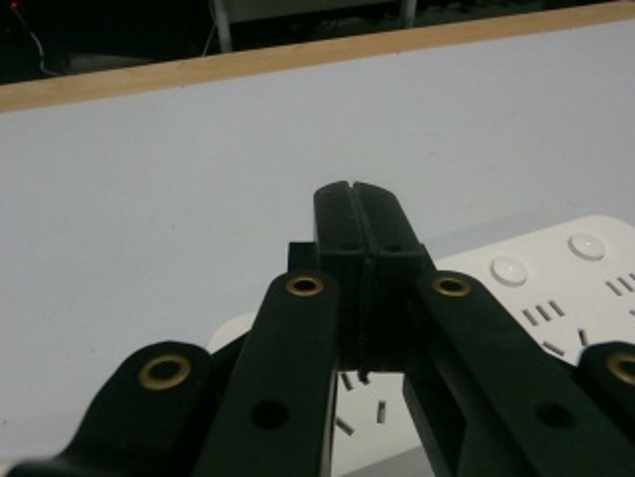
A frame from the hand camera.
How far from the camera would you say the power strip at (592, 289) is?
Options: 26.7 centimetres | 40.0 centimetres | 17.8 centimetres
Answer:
17.8 centimetres
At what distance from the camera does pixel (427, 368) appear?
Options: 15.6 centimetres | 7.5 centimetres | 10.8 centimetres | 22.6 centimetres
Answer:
7.5 centimetres
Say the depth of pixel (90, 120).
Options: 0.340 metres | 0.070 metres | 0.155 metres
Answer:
0.340 metres
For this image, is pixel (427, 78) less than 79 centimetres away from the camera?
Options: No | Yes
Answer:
Yes
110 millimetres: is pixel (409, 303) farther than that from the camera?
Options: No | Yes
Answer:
No
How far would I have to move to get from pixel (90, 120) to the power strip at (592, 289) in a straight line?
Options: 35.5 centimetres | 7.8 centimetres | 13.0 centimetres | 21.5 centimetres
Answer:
35.5 centimetres
